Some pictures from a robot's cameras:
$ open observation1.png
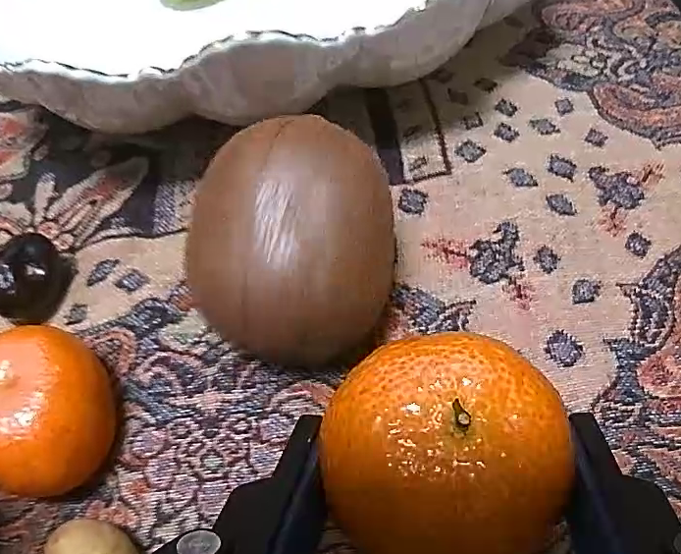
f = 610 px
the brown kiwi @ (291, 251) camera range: 14cm.
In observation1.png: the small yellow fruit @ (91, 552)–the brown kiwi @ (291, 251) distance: 9cm.
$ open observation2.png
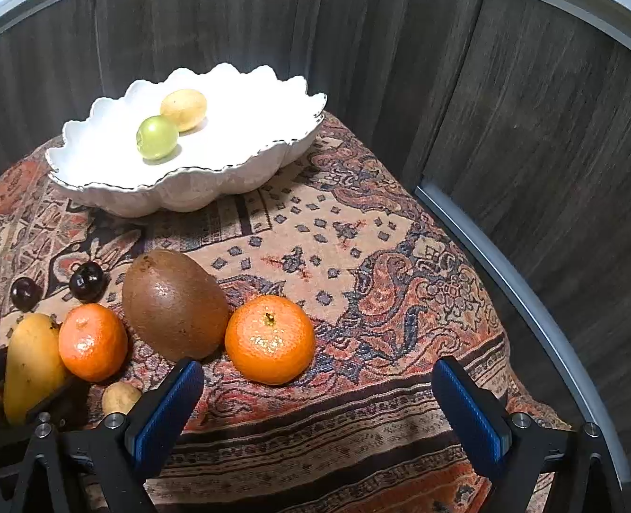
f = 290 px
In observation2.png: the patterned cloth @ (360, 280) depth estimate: 20cm.
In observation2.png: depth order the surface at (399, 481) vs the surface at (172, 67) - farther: The surface at (172, 67).
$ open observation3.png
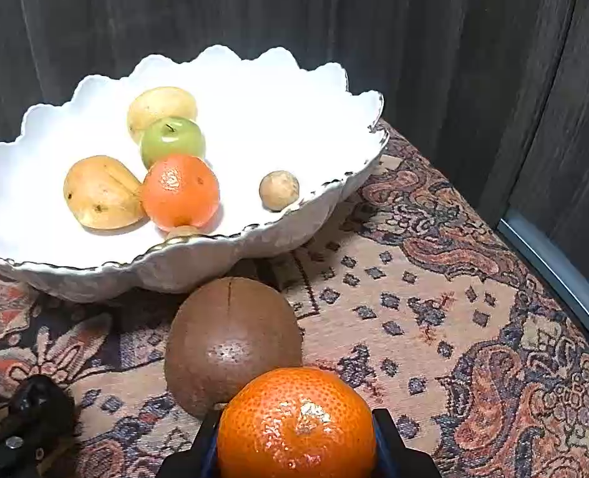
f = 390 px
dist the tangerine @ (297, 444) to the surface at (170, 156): 18cm.
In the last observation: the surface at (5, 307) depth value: 19cm.
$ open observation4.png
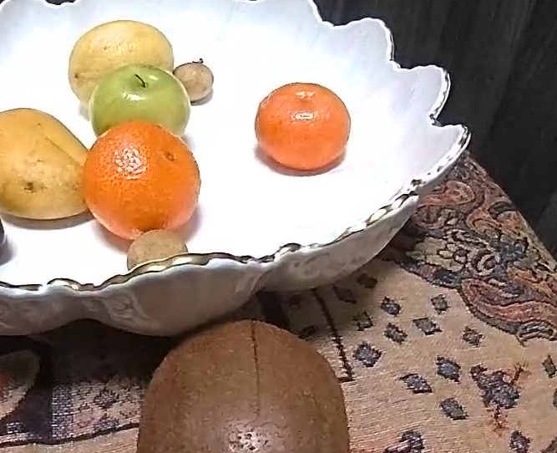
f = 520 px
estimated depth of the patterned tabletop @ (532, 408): 17cm.
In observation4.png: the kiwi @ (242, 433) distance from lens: 11cm.
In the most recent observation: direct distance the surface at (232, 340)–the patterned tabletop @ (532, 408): 12cm.
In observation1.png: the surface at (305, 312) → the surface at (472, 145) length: 10cm.
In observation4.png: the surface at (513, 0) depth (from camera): 36cm.
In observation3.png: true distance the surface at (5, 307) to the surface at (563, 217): 45cm.
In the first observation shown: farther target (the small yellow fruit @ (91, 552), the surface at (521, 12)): The surface at (521, 12).
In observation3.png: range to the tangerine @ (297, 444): 8cm.
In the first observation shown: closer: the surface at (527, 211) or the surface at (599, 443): The surface at (599, 443).
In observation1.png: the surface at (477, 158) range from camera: 20cm.
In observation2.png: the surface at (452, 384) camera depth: 9cm.
